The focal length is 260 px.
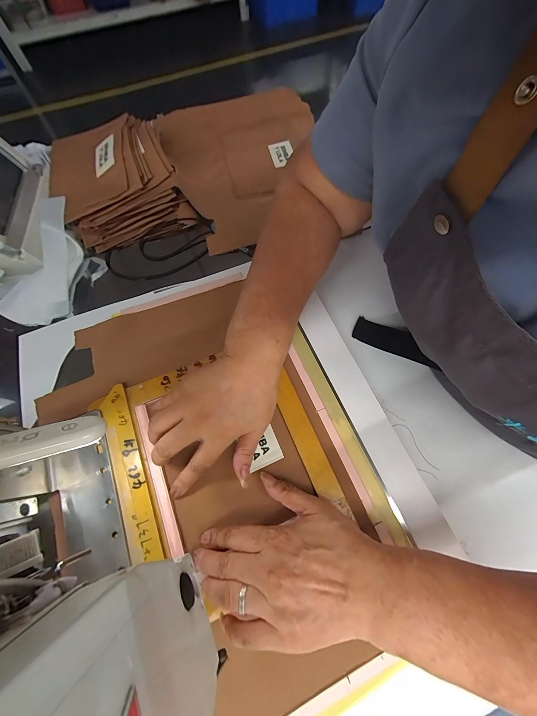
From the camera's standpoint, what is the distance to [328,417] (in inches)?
11.85

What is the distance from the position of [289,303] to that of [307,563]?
0.754ft

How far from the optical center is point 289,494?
253 mm

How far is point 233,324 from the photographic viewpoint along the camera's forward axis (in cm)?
27.3

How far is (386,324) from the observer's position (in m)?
0.365

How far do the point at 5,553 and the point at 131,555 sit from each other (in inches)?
5.40

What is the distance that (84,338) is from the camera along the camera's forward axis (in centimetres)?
33.4

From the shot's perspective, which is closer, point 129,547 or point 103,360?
point 129,547

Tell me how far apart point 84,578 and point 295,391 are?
0.256 meters

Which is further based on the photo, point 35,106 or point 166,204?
point 35,106

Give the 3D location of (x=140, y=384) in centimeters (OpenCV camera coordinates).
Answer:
(-14.9, 3.1, 30.8)

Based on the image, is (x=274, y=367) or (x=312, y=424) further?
(x=312, y=424)

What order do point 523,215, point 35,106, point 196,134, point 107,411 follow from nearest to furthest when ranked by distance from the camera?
point 523,215
point 107,411
point 196,134
point 35,106

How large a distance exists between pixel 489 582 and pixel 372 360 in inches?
8.95

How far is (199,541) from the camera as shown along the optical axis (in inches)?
10.14

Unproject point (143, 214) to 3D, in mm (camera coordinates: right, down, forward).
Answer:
(-185, -213, 392)

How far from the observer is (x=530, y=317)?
16.7 centimetres

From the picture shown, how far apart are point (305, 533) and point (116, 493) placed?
0.185 meters

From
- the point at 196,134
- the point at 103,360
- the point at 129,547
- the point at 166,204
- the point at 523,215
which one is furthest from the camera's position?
the point at 196,134

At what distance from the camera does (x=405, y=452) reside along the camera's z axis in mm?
299

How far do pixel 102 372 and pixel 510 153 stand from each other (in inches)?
15.79

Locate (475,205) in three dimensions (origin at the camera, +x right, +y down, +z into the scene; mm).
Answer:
(136, -100, 174)

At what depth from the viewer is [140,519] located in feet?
0.837
